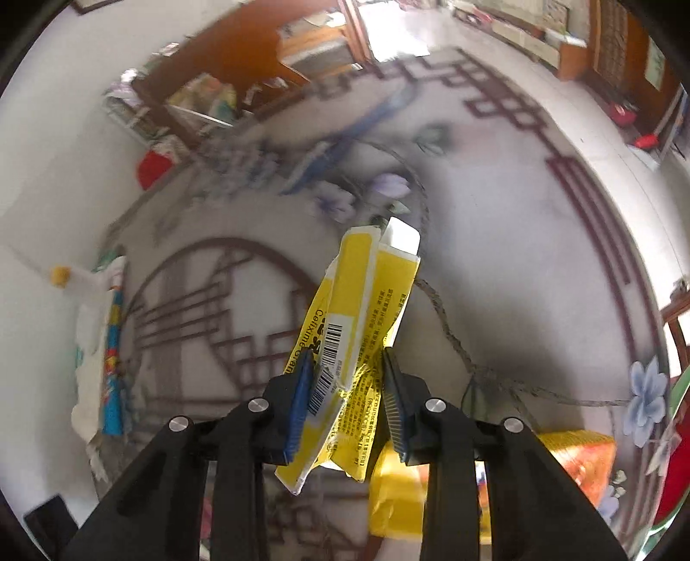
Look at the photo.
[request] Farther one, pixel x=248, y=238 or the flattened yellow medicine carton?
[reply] pixel x=248, y=238
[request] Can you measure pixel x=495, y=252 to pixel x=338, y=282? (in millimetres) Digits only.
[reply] 116
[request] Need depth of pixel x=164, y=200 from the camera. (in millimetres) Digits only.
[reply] 352
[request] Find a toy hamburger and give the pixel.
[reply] no toy hamburger in view
